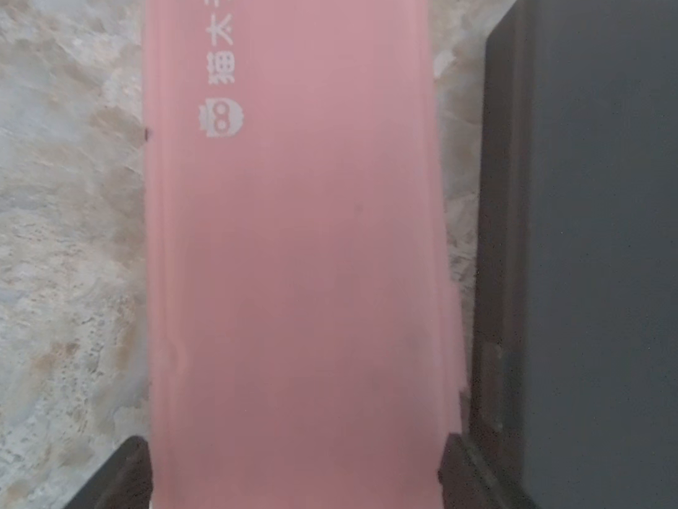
In the wrist camera image, what side-to-side and up-down translation aligns the tool tip with the black case at 634,239?
A. left: 0.079 m, down: 0.039 m B. right: 0.079 m, up: 0.039 m C. right: 0.079 m, down: 0.039 m D. left: 0.079 m, up: 0.039 m
B
In the wrist camera image, what side-to-side and up-down translation aligns the tool tip with the pink pencil case at 288,182?
A. left: 0.003 m, down: 0.048 m B. left: 0.003 m, up: 0.048 m
B
Measured only along the gripper's pointing direction, how far away from the fingertips is the black case at 634,239?
A. 0.024 m B. 0.007 m C. 0.012 m
A
Let me know the depth of the pink pencil case at 288,182.
A. 0.073 m B. 0.103 m
B
